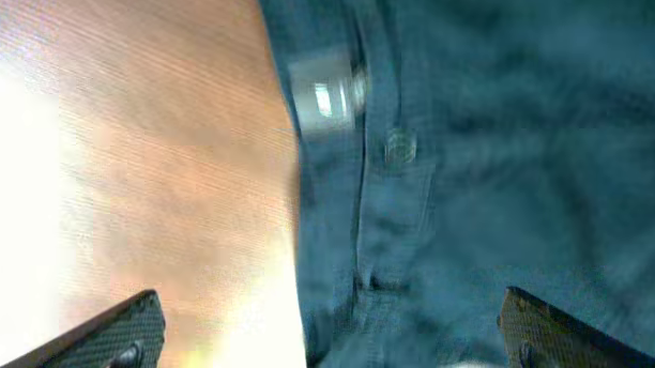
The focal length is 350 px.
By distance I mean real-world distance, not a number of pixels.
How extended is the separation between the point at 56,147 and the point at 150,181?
0.152ft

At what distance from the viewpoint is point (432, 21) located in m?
0.174

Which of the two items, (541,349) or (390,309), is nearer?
(541,349)

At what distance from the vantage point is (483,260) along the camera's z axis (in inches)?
10.48

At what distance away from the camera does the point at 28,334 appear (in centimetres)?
23.6

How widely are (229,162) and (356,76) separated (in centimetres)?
8.4

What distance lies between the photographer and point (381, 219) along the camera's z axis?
0.229m

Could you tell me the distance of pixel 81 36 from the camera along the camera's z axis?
0.512 feet

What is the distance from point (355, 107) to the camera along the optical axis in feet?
0.623

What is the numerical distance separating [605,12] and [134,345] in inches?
10.07

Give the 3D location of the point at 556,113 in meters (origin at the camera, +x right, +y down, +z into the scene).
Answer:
(0.141, -0.043, 0.210)

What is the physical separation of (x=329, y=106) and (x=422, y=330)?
21.6 cm

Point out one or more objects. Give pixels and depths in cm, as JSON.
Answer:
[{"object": "button", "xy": [399, 148], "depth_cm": 20.6}, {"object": "label", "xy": [328, 93], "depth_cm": 18.4}]

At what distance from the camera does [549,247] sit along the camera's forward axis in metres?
0.268

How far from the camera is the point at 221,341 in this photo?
268 millimetres

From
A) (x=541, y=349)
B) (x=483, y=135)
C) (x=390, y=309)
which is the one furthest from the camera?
(x=390, y=309)

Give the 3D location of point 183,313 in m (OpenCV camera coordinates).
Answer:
(-0.102, 0.092, 0.248)

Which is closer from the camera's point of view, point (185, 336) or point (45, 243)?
point (45, 243)
